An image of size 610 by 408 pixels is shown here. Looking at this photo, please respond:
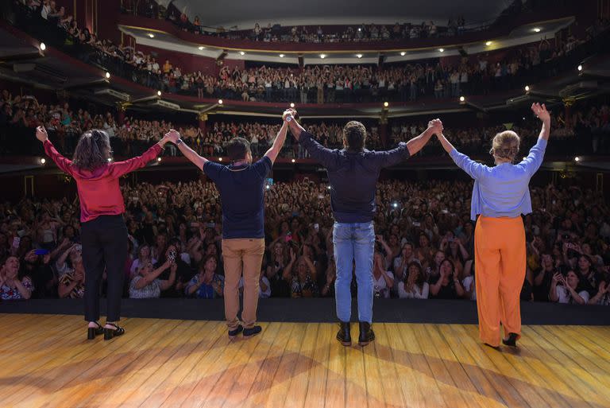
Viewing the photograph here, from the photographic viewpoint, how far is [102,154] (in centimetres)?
363

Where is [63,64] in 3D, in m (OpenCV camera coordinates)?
(-7.26, -4.17, 13.91)

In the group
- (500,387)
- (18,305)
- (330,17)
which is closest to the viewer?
(500,387)

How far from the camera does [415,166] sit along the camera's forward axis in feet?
77.2

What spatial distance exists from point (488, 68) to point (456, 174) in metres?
5.67

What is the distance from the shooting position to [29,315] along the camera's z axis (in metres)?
4.34

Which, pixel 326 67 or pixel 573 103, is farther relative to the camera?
pixel 326 67

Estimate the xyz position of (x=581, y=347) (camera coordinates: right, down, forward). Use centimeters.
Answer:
(208, 108, 348)

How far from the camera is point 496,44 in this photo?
75.3 ft

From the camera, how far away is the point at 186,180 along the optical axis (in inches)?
989

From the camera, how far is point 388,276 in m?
5.02

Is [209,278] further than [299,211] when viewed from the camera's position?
No

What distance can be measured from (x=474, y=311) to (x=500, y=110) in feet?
70.0

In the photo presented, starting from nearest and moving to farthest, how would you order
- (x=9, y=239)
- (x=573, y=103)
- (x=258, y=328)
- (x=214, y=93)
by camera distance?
1. (x=258, y=328)
2. (x=9, y=239)
3. (x=573, y=103)
4. (x=214, y=93)

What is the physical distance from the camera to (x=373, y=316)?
13.9 feet

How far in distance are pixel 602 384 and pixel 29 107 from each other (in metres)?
13.0

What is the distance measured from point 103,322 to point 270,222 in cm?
359

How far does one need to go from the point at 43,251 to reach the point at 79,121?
1046cm

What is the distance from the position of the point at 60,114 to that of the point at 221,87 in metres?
10.7

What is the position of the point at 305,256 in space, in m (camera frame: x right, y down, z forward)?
(0.00, 0.59, 5.23)

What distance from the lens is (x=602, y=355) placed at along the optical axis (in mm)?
3352

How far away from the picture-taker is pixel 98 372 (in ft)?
10.3

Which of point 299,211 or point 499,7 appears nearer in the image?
point 299,211
